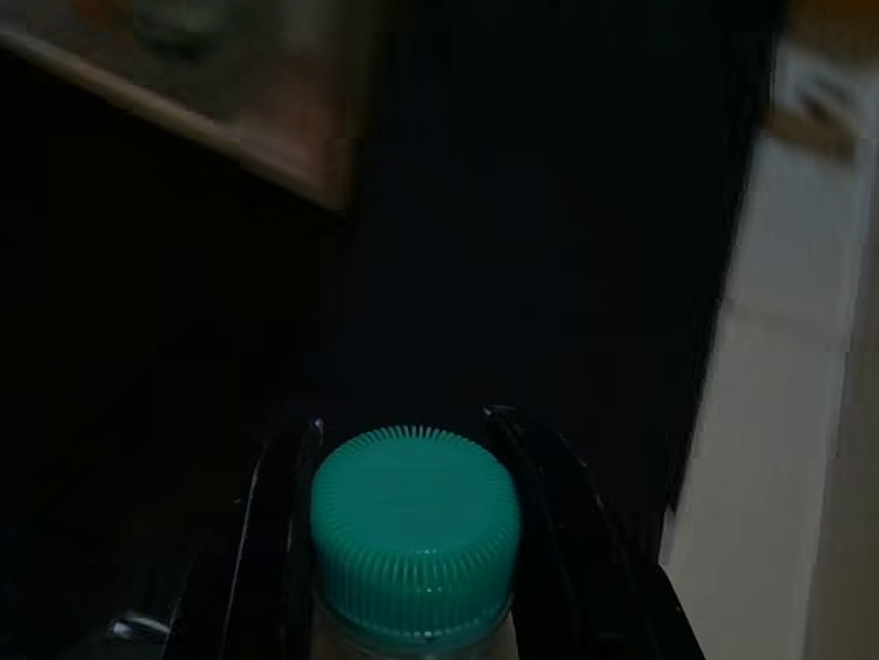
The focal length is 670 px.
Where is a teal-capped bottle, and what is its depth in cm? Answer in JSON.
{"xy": [415, 515], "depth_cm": 7.6}
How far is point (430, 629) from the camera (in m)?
0.071
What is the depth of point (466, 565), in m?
0.071
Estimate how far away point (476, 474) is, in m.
0.081
